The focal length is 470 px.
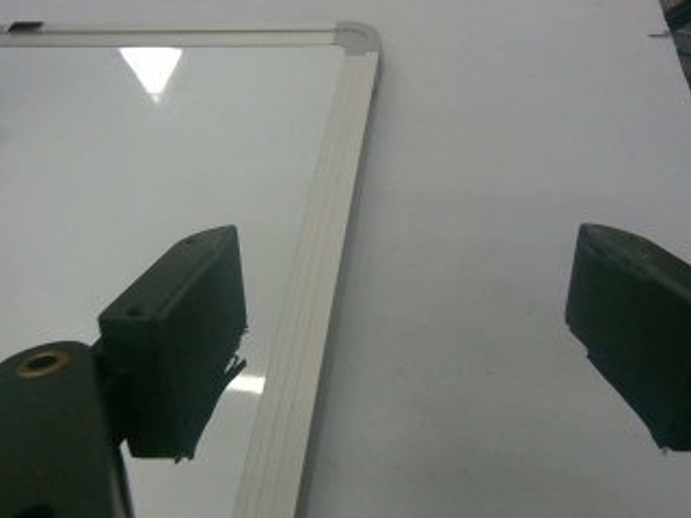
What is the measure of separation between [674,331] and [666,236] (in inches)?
4.67

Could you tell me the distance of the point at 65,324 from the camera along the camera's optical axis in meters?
0.17

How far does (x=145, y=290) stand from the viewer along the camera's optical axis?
77 mm

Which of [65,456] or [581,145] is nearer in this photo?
[65,456]

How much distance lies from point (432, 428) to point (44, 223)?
6.98 inches

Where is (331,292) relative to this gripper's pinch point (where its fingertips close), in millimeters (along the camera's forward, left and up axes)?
(52, 20, -3)

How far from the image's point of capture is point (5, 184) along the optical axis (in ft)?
0.71

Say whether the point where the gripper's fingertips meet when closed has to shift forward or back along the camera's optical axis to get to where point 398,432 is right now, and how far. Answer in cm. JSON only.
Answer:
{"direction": "forward", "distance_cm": 3.2}

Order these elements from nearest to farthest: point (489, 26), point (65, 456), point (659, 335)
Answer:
point (65, 456), point (659, 335), point (489, 26)

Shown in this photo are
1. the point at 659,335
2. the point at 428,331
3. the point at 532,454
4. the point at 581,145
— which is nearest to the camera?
the point at 659,335

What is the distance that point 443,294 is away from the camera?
16.7cm

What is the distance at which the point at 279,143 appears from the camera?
0.699ft

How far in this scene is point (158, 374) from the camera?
0.233 ft

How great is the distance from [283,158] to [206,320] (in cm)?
13.6

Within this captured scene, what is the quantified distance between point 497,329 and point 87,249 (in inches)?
6.36

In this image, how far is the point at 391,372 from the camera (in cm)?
15.4

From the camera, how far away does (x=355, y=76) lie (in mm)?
226

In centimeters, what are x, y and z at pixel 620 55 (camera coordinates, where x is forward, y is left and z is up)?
(22.4, -13.7, 10.1)

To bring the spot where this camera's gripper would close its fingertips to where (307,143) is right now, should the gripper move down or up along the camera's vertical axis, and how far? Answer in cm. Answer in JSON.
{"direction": "up", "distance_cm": 6.0}

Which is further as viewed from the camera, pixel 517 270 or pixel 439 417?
pixel 517 270

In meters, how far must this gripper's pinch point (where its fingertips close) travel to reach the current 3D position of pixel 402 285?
0.06

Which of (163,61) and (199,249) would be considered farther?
(163,61)

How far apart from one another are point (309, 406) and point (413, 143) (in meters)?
0.12

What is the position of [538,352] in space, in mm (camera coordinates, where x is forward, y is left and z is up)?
(152, -64, -31)

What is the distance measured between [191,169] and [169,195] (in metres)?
0.02

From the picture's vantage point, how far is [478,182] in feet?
0.63

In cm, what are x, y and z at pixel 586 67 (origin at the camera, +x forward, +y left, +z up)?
(22.2, -11.8, 9.3)
